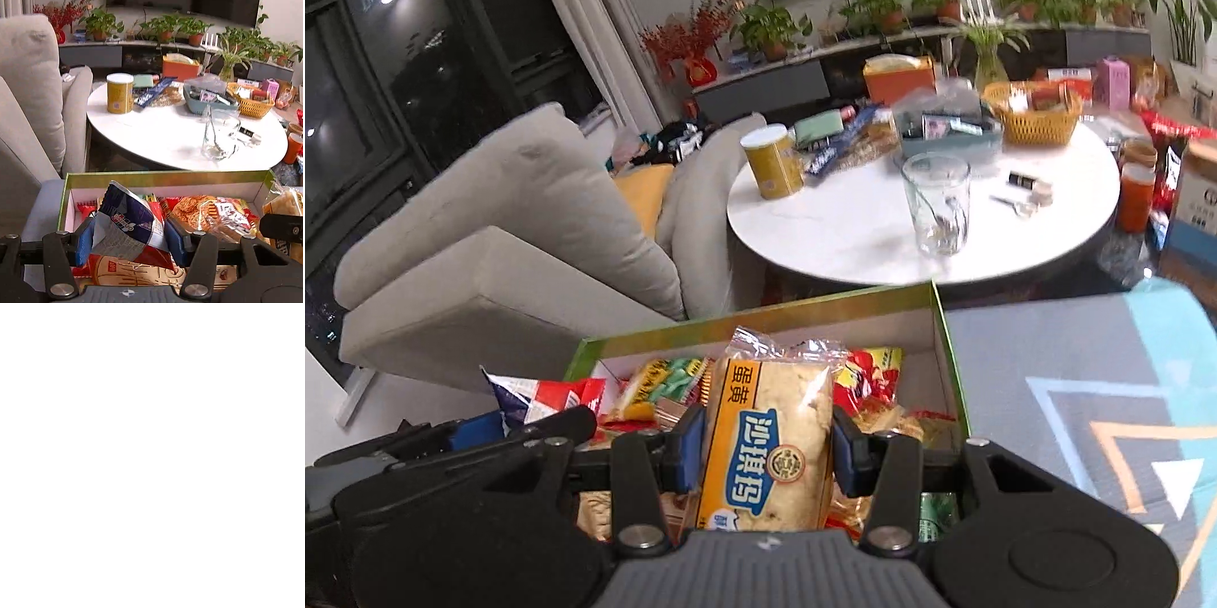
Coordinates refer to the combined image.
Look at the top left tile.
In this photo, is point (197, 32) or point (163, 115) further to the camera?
point (197, 32)

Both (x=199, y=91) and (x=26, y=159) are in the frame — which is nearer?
(x=26, y=159)

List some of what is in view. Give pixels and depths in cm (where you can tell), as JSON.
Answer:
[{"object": "yellow can", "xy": [119, 92], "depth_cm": 68.9}, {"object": "crumpled blue-and-silver packet", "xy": [128, 225], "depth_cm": 12.2}, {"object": "box", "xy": [159, 179], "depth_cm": 27.0}, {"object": "drinking glass", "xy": [219, 135]}, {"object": "round white table", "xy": [174, 138], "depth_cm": 64.3}, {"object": "yellow basket", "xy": [250, 99], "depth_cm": 81.5}]

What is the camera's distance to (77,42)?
1882 millimetres

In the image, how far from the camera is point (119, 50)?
196.2cm

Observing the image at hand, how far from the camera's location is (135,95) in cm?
79.7

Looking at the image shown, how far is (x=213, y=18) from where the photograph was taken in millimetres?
2024

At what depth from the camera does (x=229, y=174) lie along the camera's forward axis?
0.285m

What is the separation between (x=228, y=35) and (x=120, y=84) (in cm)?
199.7

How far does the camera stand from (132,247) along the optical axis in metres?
0.123

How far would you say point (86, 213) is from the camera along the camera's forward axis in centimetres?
26.5

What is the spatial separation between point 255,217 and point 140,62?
81.13 inches

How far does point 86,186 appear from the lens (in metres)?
0.258

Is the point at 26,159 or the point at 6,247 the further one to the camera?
the point at 26,159

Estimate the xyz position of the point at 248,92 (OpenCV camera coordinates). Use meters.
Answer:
(0.392, -0.240, 0.842)

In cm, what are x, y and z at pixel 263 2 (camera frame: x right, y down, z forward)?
(128.5, -166.6, 193.5)

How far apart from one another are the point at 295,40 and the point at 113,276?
3154mm

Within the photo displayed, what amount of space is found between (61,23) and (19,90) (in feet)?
6.395
